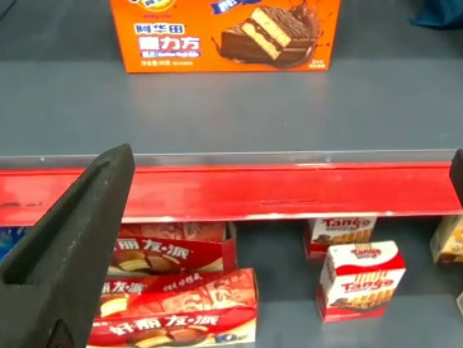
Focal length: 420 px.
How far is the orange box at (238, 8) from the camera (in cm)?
30.3
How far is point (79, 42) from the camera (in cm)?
36.7
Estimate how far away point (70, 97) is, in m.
0.31
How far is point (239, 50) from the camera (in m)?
0.33
